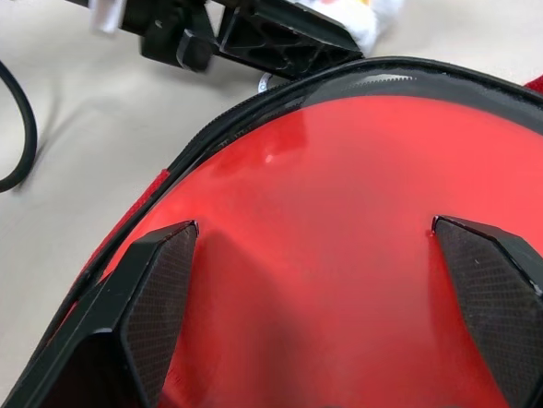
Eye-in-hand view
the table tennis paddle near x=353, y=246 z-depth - 11 cm
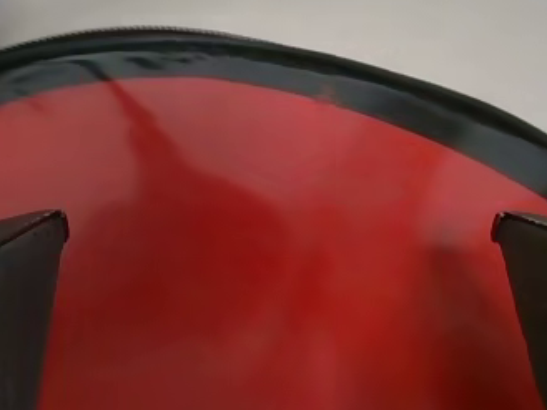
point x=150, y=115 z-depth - 14 cm
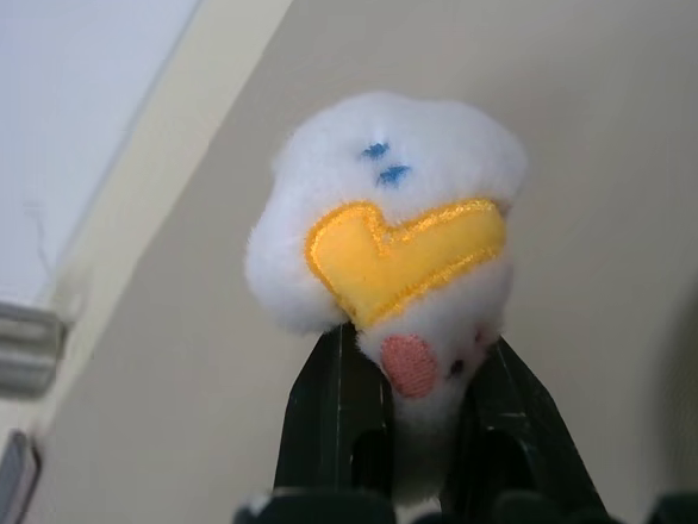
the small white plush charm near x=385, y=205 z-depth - 7 cm
